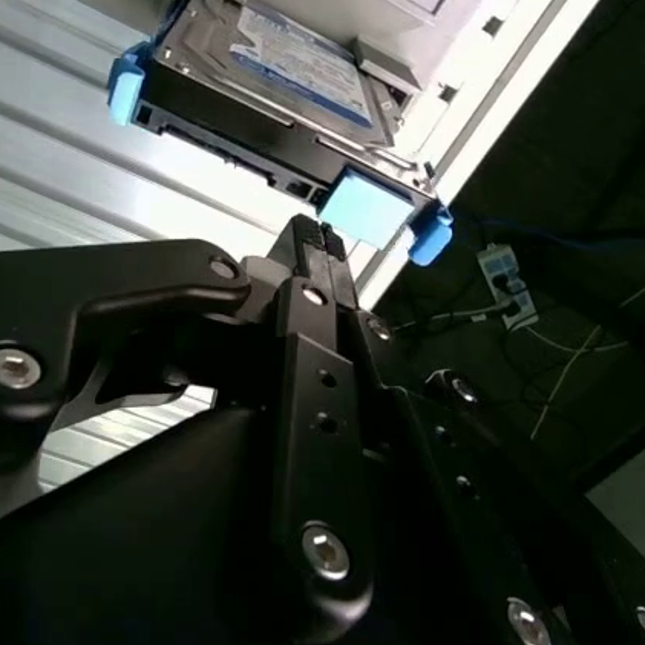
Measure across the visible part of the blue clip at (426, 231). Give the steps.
Real size ≈ 1.4 cm
Edges: (415, 219), (444, 249)
Size in pixels = sqrt((444 - 415)^2 + (249 - 219)^2) = 42 px
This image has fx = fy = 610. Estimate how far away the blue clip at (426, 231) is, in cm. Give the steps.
Depth = focal length * real size / size in pixels = 610 * 1.4 / 42 = 20.3 cm
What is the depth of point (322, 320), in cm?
11.7
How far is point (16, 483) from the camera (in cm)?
7.1
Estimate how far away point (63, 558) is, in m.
0.059
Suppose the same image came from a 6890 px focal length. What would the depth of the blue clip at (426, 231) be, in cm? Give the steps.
Depth = focal length * real size / size in pixels = 6890 * 1.4 / 42 = 229.7 cm
